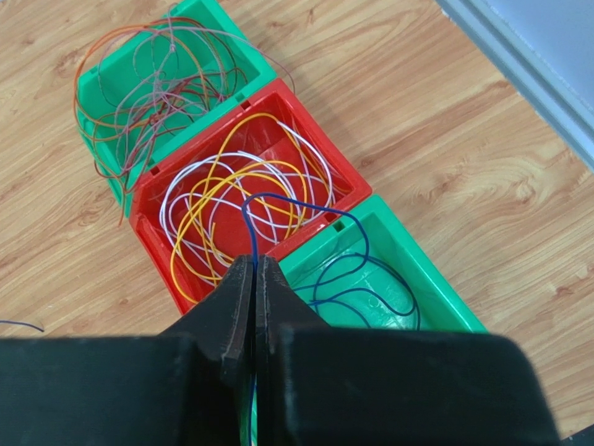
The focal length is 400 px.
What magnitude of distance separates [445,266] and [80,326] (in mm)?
340

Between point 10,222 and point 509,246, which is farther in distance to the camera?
point 10,222

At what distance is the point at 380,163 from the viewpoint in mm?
373

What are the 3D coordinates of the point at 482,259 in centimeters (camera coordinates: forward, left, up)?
(34.5, -15.1, -3.0)

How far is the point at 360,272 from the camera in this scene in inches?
13.73

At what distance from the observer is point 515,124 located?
1.209 feet

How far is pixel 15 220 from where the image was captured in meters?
0.40

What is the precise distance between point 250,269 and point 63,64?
0.46 metres

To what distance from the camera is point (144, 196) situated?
1.046 feet

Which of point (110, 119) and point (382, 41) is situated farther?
point (382, 41)

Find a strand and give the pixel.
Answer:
(255, 243)

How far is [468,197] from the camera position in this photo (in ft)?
1.17

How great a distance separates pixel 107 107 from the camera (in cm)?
36.3

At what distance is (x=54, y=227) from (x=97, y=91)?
15.2 cm

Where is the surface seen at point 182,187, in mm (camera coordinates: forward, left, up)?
(335, 99, 31)

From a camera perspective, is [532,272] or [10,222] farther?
[10,222]

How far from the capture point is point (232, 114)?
0.31 meters

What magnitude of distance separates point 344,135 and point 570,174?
18.8 cm
